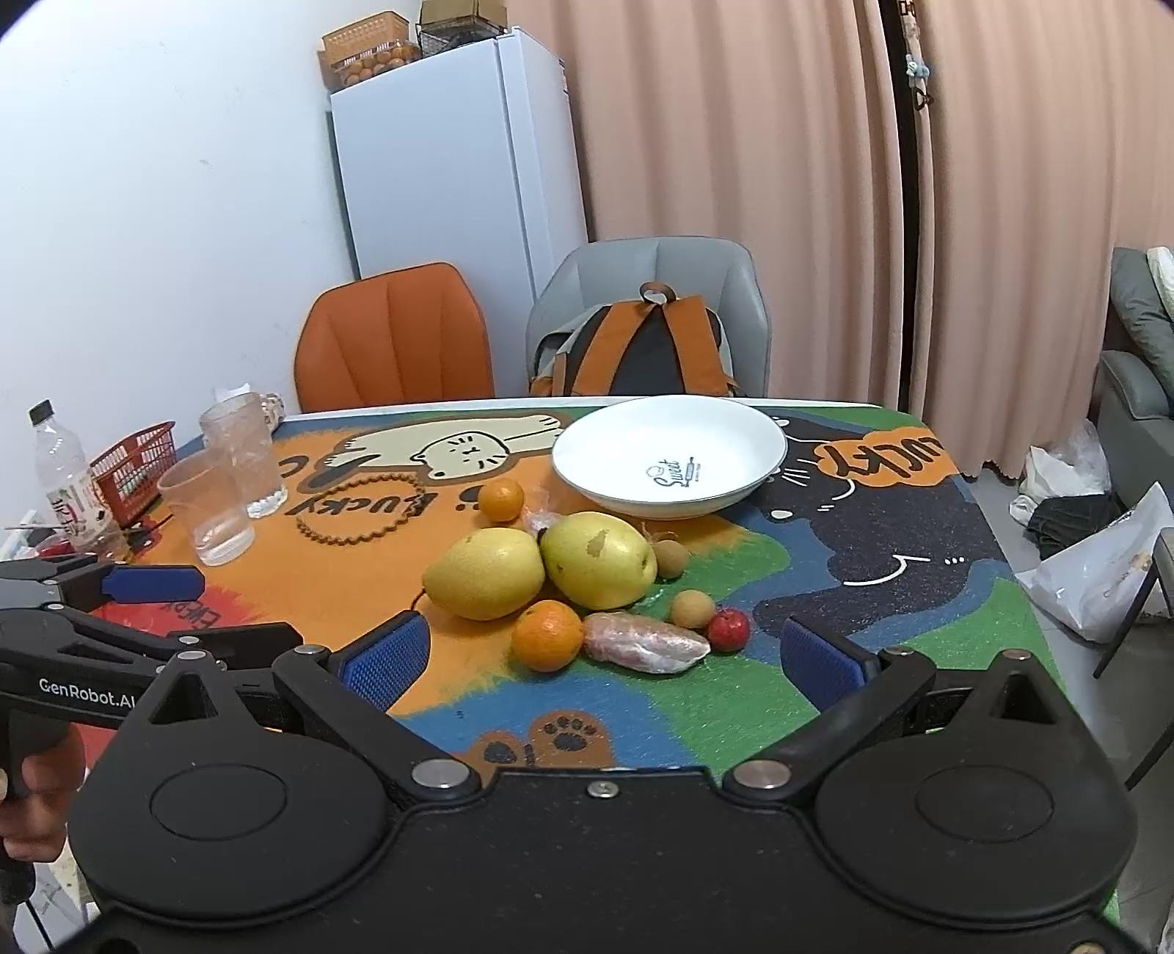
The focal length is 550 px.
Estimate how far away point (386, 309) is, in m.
1.226
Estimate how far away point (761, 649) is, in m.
0.318
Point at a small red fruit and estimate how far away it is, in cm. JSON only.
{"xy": [727, 630], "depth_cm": 31.4}
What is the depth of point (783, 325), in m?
1.610
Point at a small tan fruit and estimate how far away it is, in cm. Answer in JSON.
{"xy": [690, 610], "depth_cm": 32.9}
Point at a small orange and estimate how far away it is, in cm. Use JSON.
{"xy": [548, 634], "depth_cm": 31.0}
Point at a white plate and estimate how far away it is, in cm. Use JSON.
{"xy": [674, 455], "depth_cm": 53.1}
